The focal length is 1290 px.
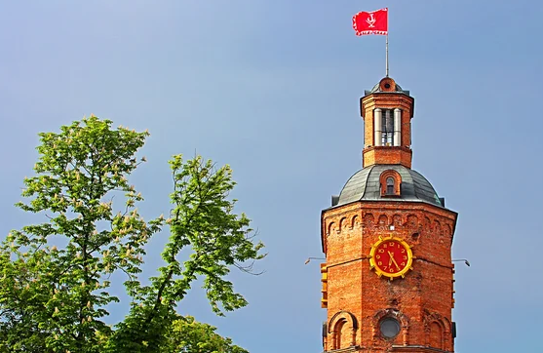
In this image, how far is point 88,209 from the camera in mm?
40474

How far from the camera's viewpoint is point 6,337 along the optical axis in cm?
3963

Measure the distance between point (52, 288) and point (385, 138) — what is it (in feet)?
85.6

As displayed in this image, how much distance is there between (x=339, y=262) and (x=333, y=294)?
1441 millimetres

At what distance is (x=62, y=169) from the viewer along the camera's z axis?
41258 mm

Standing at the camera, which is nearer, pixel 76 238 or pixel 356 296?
pixel 76 238

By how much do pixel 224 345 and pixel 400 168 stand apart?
11545 millimetres

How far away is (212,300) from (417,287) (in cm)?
1717

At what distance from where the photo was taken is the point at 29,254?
40286mm

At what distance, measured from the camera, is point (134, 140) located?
4213 centimetres

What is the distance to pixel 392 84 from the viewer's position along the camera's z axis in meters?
62.8

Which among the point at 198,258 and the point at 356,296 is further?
the point at 356,296

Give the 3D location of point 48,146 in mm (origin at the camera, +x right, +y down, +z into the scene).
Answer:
(-7208, -960, 41697)

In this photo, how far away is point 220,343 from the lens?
57.9m

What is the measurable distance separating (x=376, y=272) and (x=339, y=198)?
4.91 m

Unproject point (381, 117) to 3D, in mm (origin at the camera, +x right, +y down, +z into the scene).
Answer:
(5295, -2835, 62061)

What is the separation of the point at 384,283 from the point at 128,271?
19762 millimetres

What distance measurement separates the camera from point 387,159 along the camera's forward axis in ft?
199

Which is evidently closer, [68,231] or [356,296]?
[68,231]

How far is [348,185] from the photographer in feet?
198

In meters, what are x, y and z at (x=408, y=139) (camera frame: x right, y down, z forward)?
(6.57, -1.75, 61.75)
